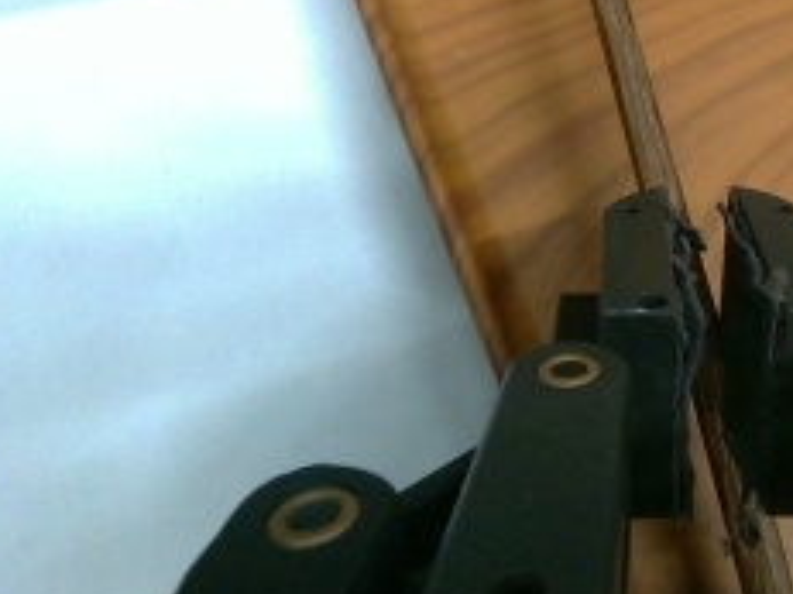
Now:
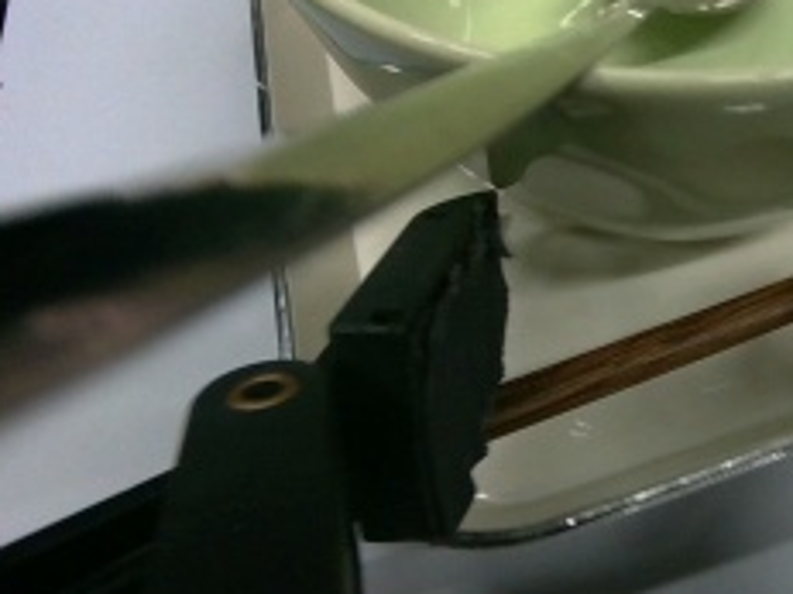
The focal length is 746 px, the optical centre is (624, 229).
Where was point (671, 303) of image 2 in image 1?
out of view
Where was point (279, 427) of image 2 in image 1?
on the gripper
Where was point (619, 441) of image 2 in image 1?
out of view
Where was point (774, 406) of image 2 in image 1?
out of view
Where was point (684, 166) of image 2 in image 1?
out of view
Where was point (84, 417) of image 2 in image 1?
out of view
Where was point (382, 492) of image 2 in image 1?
on the gripper
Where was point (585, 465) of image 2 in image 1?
out of view
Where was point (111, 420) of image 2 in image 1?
out of view
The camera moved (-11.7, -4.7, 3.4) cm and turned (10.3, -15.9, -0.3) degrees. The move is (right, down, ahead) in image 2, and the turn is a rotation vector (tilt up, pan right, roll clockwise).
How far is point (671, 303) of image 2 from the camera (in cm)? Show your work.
Same point in image 1: out of view, so can't triangulate
Estimated depth: about 12.6 cm
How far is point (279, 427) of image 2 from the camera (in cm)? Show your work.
Same point in image 1: it moves with the camera, so can't triangulate
Estimated depth: about 6.0 cm
